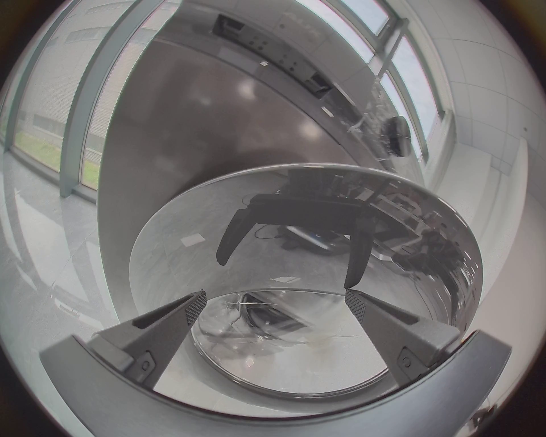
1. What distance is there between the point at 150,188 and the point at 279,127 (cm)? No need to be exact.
Best guess: 13cm.
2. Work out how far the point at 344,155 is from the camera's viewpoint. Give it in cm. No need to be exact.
Estimated at 15cm.
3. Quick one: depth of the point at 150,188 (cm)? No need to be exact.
11cm from the camera.
